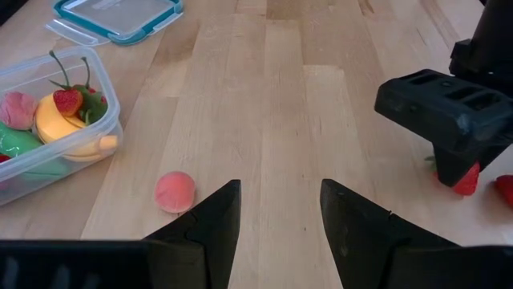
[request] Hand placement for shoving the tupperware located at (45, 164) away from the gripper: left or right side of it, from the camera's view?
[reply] right
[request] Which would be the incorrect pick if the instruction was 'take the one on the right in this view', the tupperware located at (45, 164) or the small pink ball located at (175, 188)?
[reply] the tupperware
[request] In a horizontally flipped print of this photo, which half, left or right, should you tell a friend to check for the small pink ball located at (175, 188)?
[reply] right
